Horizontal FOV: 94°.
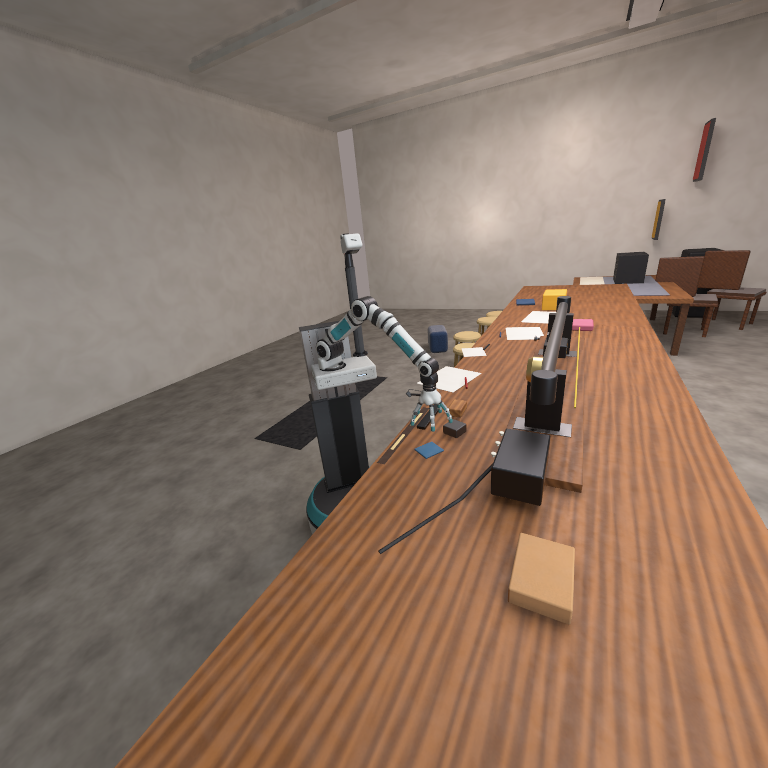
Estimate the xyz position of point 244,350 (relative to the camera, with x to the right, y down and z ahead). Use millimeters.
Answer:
(-2547, -612, 6442)

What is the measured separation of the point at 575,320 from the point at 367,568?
315.6cm

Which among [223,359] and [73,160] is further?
[223,359]

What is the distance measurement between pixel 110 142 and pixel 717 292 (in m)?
8.483

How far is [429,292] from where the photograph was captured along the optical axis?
8.373 metres

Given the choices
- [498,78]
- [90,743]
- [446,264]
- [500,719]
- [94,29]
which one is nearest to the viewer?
[500,719]

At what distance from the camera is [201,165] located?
537.5 centimetres

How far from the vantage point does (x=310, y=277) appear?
7.822 metres

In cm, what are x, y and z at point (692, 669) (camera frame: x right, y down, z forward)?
(71.7, 66.4, 82.0)

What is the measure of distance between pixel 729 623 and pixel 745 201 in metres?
7.407

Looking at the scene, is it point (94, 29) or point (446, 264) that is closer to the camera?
point (94, 29)

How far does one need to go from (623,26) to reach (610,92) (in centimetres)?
107.4

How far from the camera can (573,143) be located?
6.129m

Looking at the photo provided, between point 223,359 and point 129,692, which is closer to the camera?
point 129,692

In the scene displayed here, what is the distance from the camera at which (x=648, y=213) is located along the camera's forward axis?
237.63 inches

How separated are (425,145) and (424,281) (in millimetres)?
2696

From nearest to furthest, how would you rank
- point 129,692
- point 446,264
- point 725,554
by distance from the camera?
point 725,554
point 129,692
point 446,264

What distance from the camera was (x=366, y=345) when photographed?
6207 millimetres

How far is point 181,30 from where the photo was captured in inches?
150.76

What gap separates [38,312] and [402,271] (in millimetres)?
6540

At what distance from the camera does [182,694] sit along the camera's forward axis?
0.872m

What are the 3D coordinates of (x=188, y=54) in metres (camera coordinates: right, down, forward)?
(-2.385, -4.019, 4.305)

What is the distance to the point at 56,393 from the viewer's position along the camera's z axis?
13.533 ft
